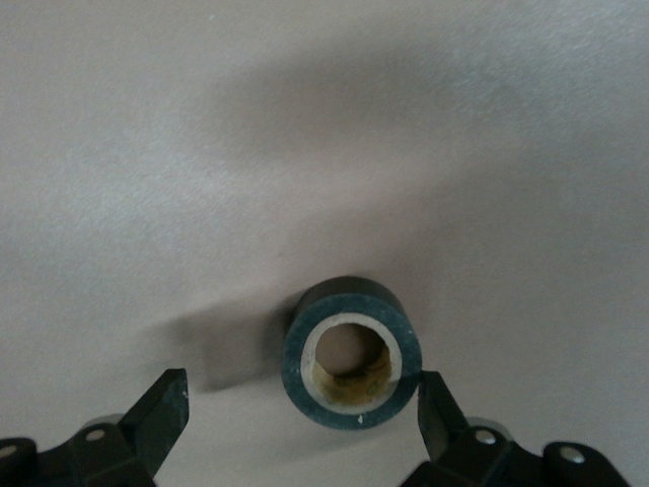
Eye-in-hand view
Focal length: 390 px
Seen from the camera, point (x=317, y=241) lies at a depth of 14cm.
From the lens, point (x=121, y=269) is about 14cm away.
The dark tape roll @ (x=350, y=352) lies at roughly 15cm from the camera.
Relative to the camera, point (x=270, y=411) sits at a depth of 16cm.
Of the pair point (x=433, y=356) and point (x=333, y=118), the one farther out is point (x=433, y=356).
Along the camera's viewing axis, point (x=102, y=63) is 12cm out.
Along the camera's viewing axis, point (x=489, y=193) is 14cm out.
